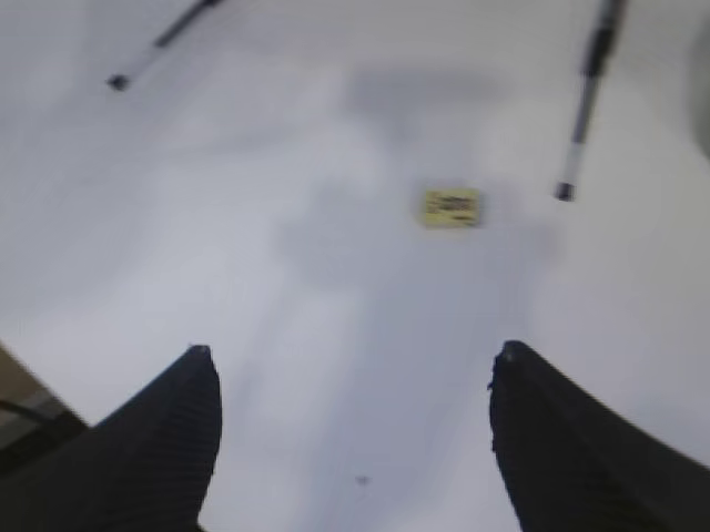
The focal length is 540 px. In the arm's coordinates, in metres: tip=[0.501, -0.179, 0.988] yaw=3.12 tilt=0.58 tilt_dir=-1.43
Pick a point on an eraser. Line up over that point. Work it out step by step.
Eraser: pixel (452, 207)
Where the gripper would land: (381, 338)
Offset right in the image ≈ 0.043 m
Offset up in the image ≈ 0.076 m
Image right, in the arm's axes = (cos(yaw), sin(yaw)) = (cos(3.12), sin(3.12)) = (-1.000, 0.022)
Image up, in the arm's axes = (-sin(yaw), cos(yaw)) = (-0.022, -1.000)
Move = offset right * image right + offset up * image up = 0.043 * (-1.000, 0.022) + 0.076 * (-0.022, -1.000) = (-0.045, -0.075) m
Goal = tip + move = (0.501, -0.179) + (-0.045, -0.075) = (0.456, -0.254) m
Length of the move = sqrt((-0.045)^2 + (-0.075)^2) = 0.087 m
Lined up to begin with (within 0.02 m)? 0.087 >= 0.02, so no
